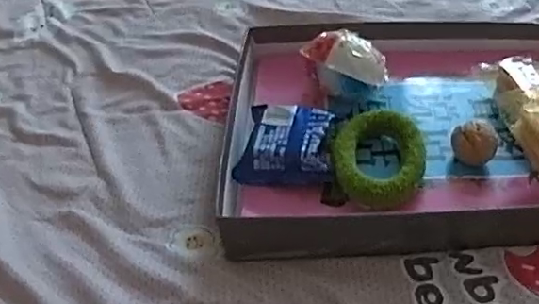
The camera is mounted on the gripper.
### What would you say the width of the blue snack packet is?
roughly 56mm

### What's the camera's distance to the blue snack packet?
roughly 405mm

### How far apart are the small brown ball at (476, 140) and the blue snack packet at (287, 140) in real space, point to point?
roughly 131mm

